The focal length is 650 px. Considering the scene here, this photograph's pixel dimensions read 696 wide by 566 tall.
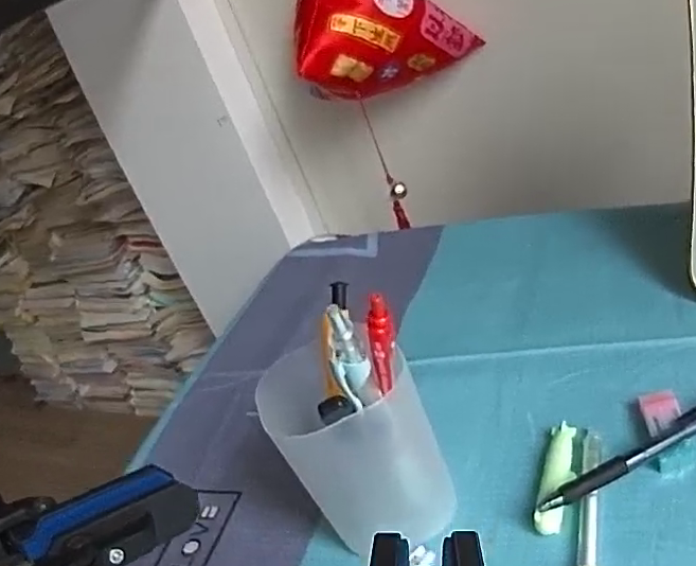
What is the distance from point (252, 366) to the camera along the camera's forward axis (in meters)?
0.502

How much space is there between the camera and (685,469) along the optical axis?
280mm

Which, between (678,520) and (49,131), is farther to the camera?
(49,131)

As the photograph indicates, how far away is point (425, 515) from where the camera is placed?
302mm

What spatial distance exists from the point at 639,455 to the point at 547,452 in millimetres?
59

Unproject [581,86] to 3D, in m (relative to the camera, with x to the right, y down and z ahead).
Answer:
(0.244, -0.219, 0.654)

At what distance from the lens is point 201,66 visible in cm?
76.2

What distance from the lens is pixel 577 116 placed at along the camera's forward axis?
677 millimetres

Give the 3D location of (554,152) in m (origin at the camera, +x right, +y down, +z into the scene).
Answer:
(0.232, -0.155, 0.713)

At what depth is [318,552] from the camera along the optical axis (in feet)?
1.071

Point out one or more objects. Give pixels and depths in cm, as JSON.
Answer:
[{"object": "pink eraser", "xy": [661, 413], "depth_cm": 30.5}, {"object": "green highlighter", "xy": [555, 475], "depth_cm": 29.7}]

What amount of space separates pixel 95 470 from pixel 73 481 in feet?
0.215

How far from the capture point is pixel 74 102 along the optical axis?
3.289ft

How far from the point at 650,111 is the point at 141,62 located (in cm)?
61.6

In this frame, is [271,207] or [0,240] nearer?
[271,207]

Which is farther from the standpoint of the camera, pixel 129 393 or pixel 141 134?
pixel 129 393

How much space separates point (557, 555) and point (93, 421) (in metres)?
1.528

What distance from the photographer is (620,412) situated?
0.327 meters
